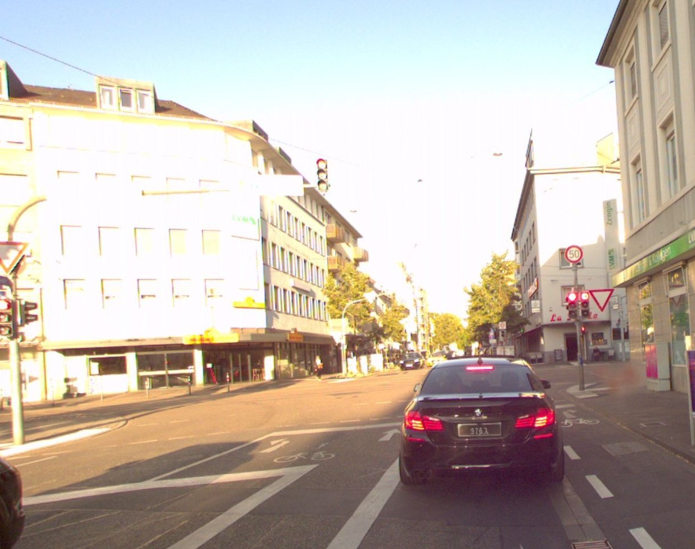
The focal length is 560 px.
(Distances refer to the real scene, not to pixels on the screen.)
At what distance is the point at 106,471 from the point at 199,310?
2910 cm

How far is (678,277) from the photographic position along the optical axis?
43.7 ft

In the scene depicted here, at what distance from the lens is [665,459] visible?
237 inches

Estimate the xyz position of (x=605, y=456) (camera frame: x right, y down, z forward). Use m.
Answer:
(3.43, 2.39, 6.74)

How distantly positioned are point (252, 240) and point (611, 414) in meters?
32.1

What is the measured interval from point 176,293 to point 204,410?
64.2 ft

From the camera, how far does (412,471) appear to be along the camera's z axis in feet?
18.1

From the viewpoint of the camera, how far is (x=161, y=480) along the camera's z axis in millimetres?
7606

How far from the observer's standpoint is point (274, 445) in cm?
1007

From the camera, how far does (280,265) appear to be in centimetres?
4378

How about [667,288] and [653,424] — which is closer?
[653,424]

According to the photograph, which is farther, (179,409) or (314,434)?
(179,409)

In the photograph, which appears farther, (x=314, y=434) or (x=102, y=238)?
(x=102, y=238)

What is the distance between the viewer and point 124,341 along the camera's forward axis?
3507cm

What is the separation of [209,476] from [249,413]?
9258 millimetres

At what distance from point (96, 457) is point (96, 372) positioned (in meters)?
27.5

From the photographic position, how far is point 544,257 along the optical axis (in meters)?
44.8

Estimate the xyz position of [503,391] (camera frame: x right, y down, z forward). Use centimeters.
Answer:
(158, 117, 541)

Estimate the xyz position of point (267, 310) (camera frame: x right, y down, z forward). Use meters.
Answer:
(-5.02, 2.54, 40.55)

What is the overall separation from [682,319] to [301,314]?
37.0 m

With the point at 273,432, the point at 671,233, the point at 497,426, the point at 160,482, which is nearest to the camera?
the point at 497,426

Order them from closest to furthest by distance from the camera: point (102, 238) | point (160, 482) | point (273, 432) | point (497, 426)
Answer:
1. point (497, 426)
2. point (160, 482)
3. point (273, 432)
4. point (102, 238)

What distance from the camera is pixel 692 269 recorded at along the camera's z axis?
11.6m
